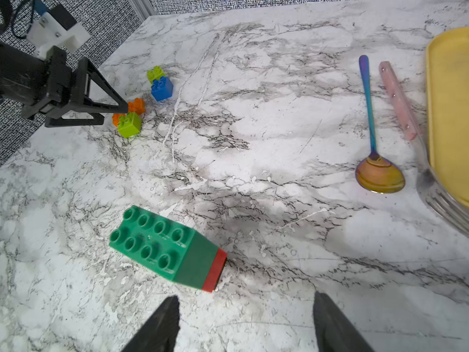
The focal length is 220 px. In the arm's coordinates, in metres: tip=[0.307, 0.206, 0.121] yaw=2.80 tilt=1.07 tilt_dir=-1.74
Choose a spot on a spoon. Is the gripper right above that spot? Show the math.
Spoon: at (378, 174)
Going straight down, the gripper lands at: (284, 324)
Gap right in the image ≈ 0.102 m
Gap up in the image ≈ 0.112 m
Image right, in the arm's axes = (cos(yaw), sin(yaw)) = (cos(2.80), sin(2.80)) = (-0.942, 0.335)
Image up, in the arm's axes = (-sin(yaw), cos(yaw)) = (-0.335, -0.942)
Move = gap right * image right + gap up * image up = 0.102 * (-0.942, 0.335) + 0.112 * (-0.335, -0.942) = (-0.134, -0.071) m
Target = tip + move = (0.307, 0.206) + (-0.134, -0.071) = (0.173, 0.135) m
Length of the move = sqrt((-0.134)^2 + (-0.071)^2) = 0.152 m
Lined up (within 0.02 m)? 0.152 >= 0.02, so no
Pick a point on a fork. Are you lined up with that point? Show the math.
Fork: at (437, 186)
Going straight down, the gripper lands at: (284, 324)
Gap right in the image ≈ 0.141 m
Gap up in the image ≈ 0.091 m
Image right, in the arm's axes = (cos(yaw), sin(yaw)) = (cos(2.80), sin(2.80)) = (-0.942, 0.335)
Image up, in the arm's axes = (-sin(yaw), cos(yaw)) = (-0.335, -0.942)
Move = gap right * image right + gap up * image up = 0.141 * (-0.942, 0.335) + 0.091 * (-0.335, -0.942) = (-0.163, -0.038) m
Target = tip + move = (0.307, 0.206) + (-0.163, -0.038) = (0.144, 0.168) m
Length of the move = sqrt((-0.163)^2 + (-0.038)^2) = 0.167 m
Lined up (within 0.02 m)? 0.167 >= 0.02, so no
